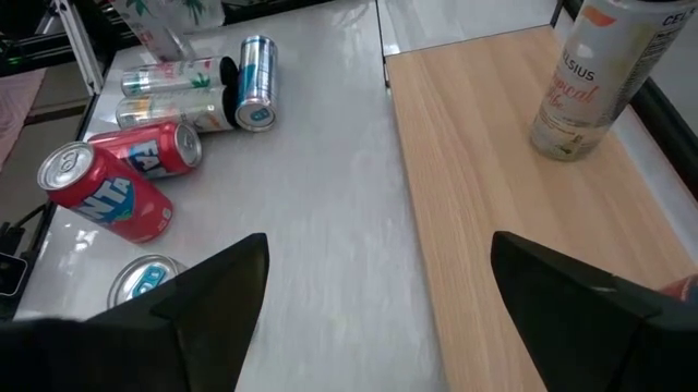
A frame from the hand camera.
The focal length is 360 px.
Would a straight-line move of 50 centimeters from the gripper's fingertips be too short to reach the light wooden strip?
Answer: No
Is the red can seen at (158, 147) a place that the silver can seen at (151, 270) reaches by moving closer to the camera or farther from the camera?
Answer: Farther
Could you check whether the gripper is right or left of the silver can seen at (151, 270) in this image?
Answer: Right
Name the horizontal side of the red can seen at (158, 147), as seen in the picture, where the gripper is.
Answer: Right
